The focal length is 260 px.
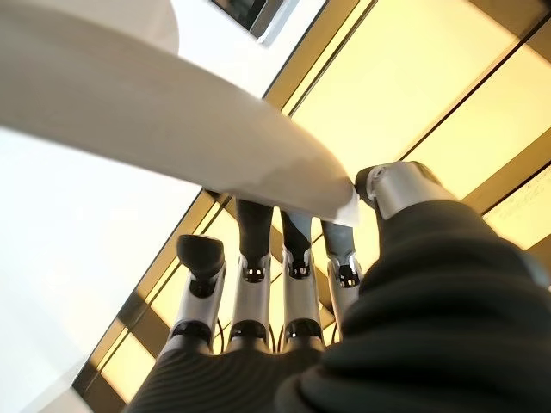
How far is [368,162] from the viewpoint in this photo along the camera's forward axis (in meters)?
0.50

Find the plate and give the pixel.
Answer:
(164, 113)

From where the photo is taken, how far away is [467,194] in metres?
0.47
